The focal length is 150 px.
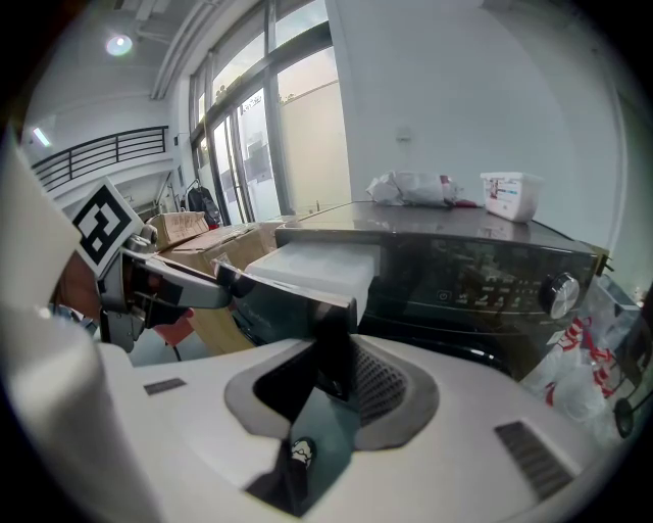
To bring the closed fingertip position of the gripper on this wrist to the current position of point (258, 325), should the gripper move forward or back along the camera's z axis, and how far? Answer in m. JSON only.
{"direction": "forward", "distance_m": 0.034}

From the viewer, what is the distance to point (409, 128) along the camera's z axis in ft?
2.32

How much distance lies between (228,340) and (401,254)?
82.6 centimetres

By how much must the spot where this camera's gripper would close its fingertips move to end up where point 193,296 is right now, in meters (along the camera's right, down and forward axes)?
(-0.138, -0.014, 0.019)

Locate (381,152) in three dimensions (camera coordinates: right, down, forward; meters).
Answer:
(0.311, -0.685, 0.852)

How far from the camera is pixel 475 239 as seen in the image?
5.35 inches

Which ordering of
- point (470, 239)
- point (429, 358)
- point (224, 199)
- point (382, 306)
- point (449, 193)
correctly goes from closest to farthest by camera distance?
point (429, 358)
point (470, 239)
point (382, 306)
point (449, 193)
point (224, 199)

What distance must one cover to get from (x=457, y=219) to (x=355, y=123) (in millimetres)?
1027

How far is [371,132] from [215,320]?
53.20 inches

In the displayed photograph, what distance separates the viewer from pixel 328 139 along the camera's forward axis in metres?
1.20

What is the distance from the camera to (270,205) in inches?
73.66

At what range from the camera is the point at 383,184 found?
1.362 feet

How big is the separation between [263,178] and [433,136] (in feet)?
6.05

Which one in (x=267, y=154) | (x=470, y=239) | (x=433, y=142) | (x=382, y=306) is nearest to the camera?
(x=470, y=239)

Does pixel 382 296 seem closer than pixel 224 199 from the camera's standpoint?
Yes

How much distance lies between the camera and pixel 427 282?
0.17 m

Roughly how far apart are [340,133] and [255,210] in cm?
156.6

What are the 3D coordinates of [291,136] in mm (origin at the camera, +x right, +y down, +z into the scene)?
(-438, -1302, 1349)

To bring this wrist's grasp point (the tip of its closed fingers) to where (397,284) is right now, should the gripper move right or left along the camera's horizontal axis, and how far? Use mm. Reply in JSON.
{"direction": "right", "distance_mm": 94}

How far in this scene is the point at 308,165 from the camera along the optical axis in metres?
1.40

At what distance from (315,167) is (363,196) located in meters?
0.70

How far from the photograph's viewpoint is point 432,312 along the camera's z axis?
7.26 inches

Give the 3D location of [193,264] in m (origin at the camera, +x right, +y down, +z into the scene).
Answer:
(-0.478, 0.017, 0.423)

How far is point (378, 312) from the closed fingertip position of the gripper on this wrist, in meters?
0.15

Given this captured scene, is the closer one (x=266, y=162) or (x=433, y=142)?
(x=433, y=142)

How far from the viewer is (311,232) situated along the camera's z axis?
0.24m
